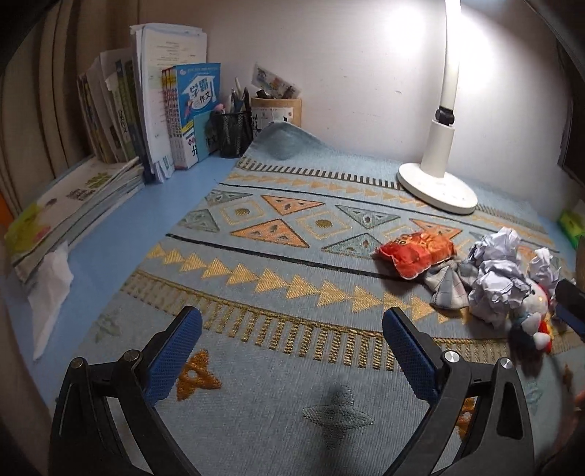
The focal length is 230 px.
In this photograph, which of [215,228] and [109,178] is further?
[109,178]

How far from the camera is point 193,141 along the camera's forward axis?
371mm

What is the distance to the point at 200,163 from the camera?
1.330ft

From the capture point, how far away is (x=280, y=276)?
190 mm

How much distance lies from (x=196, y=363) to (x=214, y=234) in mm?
140

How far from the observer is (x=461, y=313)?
0.149m

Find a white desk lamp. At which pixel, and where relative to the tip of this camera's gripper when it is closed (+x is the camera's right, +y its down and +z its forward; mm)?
[439, 183], offset (250, -135, 175)

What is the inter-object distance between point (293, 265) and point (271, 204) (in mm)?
106

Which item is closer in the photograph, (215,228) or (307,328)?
(307,328)

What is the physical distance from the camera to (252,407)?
0.109 meters

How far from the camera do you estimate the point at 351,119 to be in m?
0.374

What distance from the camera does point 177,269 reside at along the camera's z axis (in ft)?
0.634

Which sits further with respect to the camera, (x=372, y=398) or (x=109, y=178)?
(x=109, y=178)

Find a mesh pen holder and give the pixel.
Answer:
[232,134]

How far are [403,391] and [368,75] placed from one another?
458 millimetres

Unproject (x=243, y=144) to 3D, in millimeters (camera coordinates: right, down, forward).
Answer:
(-92, -197, 407)

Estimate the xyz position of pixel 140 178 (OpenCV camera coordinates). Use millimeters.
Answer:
(-265, -116, 321)

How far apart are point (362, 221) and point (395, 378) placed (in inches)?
6.89

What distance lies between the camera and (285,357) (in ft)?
0.444

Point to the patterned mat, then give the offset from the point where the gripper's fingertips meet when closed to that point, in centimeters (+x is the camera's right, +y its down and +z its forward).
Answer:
(293, 227), offset (0.4, -5.2, 11.0)
